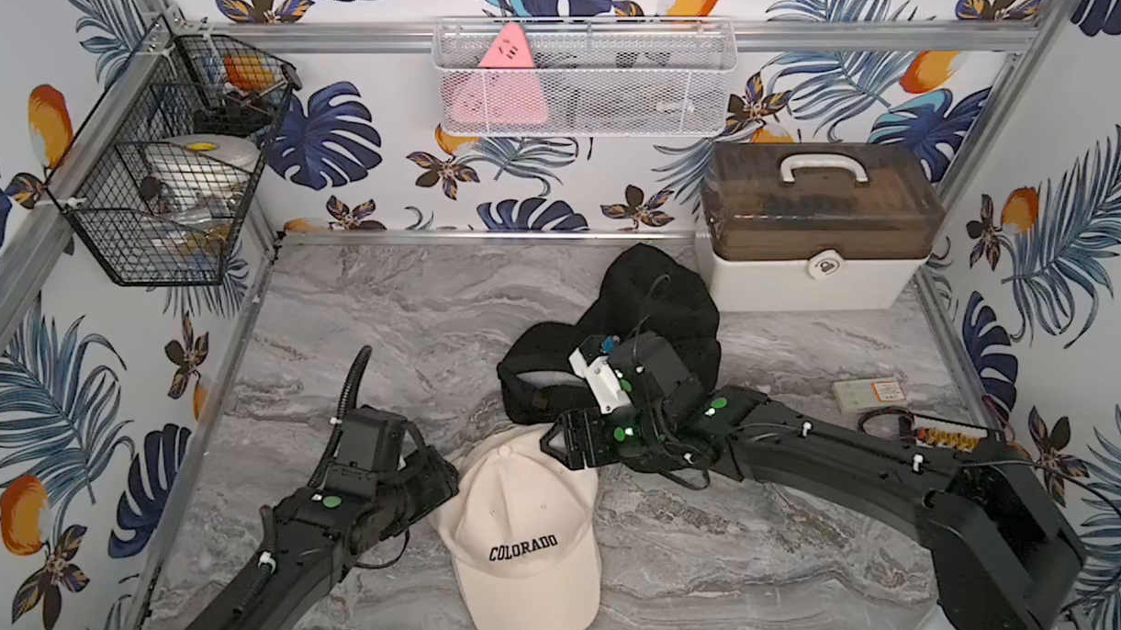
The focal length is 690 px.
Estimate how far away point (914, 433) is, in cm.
98.2
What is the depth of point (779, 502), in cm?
92.7
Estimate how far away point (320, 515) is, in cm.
60.8
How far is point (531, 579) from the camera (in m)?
0.801
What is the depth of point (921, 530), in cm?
48.4
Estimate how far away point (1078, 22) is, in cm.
90.2
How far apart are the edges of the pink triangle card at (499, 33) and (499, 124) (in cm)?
11.6
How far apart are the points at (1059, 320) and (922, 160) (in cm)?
35.4
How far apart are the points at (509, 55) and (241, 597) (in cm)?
69.6
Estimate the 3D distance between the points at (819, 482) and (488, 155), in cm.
78.7
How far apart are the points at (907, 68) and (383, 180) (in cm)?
84.4
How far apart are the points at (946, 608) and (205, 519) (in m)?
0.862
